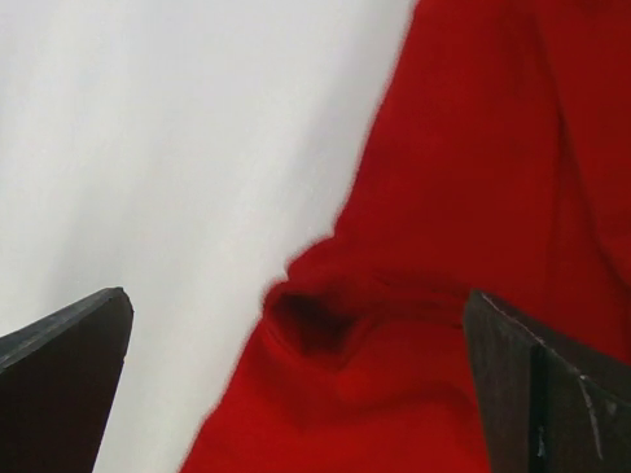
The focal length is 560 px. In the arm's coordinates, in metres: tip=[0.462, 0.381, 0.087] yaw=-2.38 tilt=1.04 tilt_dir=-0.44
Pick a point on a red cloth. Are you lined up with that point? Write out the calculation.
Red cloth: at (613, 175)
Where the gripper would land if lowered vertically: (383, 295)
Offset right in the picture ~ 0.075 m
Offset up in the picture ~ 0.035 m
Picture right, in the arm's axes = (cos(yaw), sin(yaw)) = (cos(-2.38), sin(-2.38)) = (-0.724, -0.690)
Picture up, in the arm's axes = (-sin(yaw), cos(yaw)) = (0.690, -0.724)
Move = offset right * picture right + offset up * picture up = 0.075 * (-0.724, -0.690) + 0.035 * (0.690, -0.724) = (-0.030, -0.077) m
Target = tip + move = (0.462, 0.381) + (-0.030, -0.077) = (0.432, 0.304) m
Distance to move = sqrt((-0.030)**2 + (-0.077)**2) = 0.083 m
Lined up (within 0.02 m)? 0.083 >= 0.02, so no
